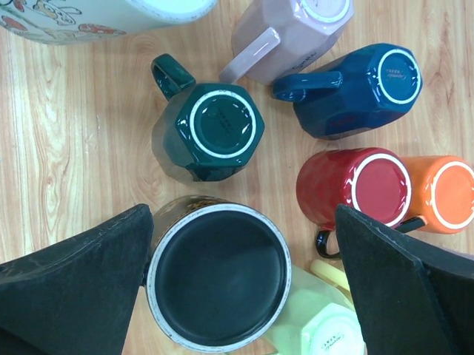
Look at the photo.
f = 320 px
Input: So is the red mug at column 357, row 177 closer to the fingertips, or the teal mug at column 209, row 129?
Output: the teal mug
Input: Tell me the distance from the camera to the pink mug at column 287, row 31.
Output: 0.254 meters
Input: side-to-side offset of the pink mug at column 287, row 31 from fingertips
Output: right 0.038 meters
